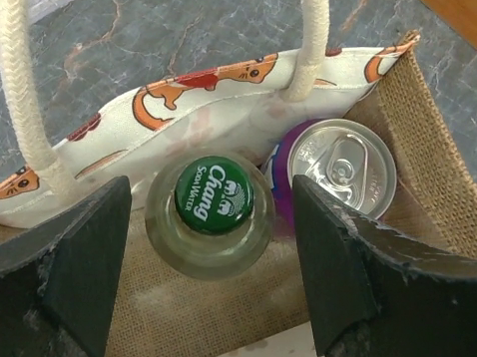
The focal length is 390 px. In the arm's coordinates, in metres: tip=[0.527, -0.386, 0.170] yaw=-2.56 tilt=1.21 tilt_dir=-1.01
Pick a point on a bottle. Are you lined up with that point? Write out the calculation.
Bottle: at (210, 246)
Going straight down, the gripper lands at: (209, 184)
Error right in the picture ≈ 0.000 m
Error up in the picture ≈ -0.022 m
Picture right, in the arm's axes = (cos(yaw), sin(yaw)) = (cos(-2.56), sin(-2.56)) = (-0.836, -0.549)
Picture up, in the arm's axes = (-sin(yaw), cos(yaw)) = (0.549, -0.836)
Move = error right × picture right + error up × picture up = 0.000 × (-0.836, -0.549) + (-0.022) × (0.549, -0.836) = (-0.012, 0.018) m
New position = tip + move = (0.527, -0.386) + (-0.012, 0.018) = (0.515, -0.368) m
Length of the move = √((-0.012)² + 0.018²) = 0.022 m
Lined up (within 0.02 m)? 0.022 ≥ 0.02, so no
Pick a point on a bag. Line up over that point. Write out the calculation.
Bag: at (190, 110)
Going straight down, the gripper lands at: (209, 184)
Error right in the picture ≈ -0.008 m
Error up in the picture ≈ 0.040 m
Picture right, in the arm's axes = (cos(yaw), sin(yaw)) = (cos(-2.56), sin(-2.56)) = (-0.836, -0.549)
Picture up, in the arm's axes = (-sin(yaw), cos(yaw)) = (0.549, -0.836)
Move = error right × picture right + error up × picture up = -0.008 × (-0.836, -0.549) + 0.040 × (0.549, -0.836) = (0.029, -0.029) m
New position = tip + move = (0.527, -0.386) + (0.029, -0.029) = (0.556, -0.415) m
Length of the move = √(0.029² + (-0.029)²) = 0.041 m
Lined up already (within 0.02 m)? 0.041 ≥ 0.02, so no
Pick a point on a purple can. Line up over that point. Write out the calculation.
Purple can: at (342, 165)
Going straight down, the gripper lands at: (209, 184)
Error right in the picture ≈ 0.065 m
Error up in the picture ≈ 0.016 m
Picture right, in the arm's axes = (cos(yaw), sin(yaw)) = (cos(-2.56), sin(-2.56)) = (-0.836, -0.549)
Picture up, in the arm's axes = (-sin(yaw), cos(yaw)) = (0.549, -0.836)
Move = error right × picture right + error up × picture up = 0.065 × (-0.836, -0.549) + 0.016 × (0.549, -0.836) = (-0.046, -0.049) m
New position = tip + move = (0.527, -0.386) + (-0.046, -0.049) = (0.481, -0.435) m
Length of the move = √((-0.046)² + (-0.049)²) = 0.067 m
Lined up already (within 0.02 m)? 0.067 ≥ 0.02, so no
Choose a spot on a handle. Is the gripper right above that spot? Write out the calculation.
Handle: at (14, 45)
Going straight down, the gripper lands at: (209, 184)
Error right in the picture ≈ -0.058 m
Error up in the picture ≈ 0.032 m
Picture right, in the arm's axes = (cos(yaw), sin(yaw)) = (cos(-2.56), sin(-2.56)) = (-0.836, -0.549)
Picture up, in the arm's axes = (-sin(yaw), cos(yaw)) = (0.549, -0.836)
Move = error right × picture right + error up × picture up = -0.058 × (-0.836, -0.549) + 0.032 × (0.549, -0.836) = (0.066, 0.005) m
New position = tip + move = (0.527, -0.386) + (0.066, 0.005) = (0.593, -0.381) m
Length of the move = √(0.066² + 0.005²) = 0.066 m
Lined up (within 0.02 m)? 0.066 ≥ 0.02, so no
